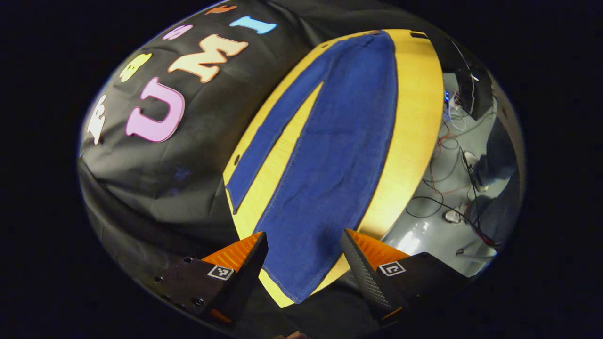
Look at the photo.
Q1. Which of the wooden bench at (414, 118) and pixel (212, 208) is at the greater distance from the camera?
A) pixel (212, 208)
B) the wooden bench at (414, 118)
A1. A)

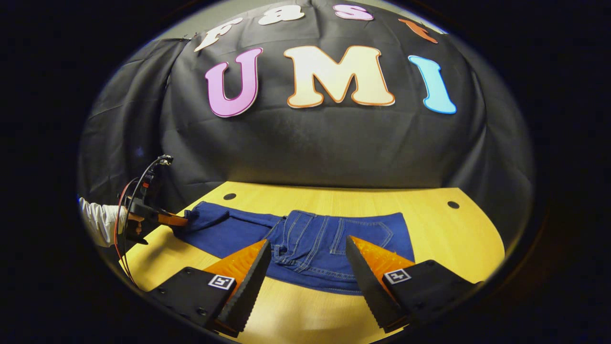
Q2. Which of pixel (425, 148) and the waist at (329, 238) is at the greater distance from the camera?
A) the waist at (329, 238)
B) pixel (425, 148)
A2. B)

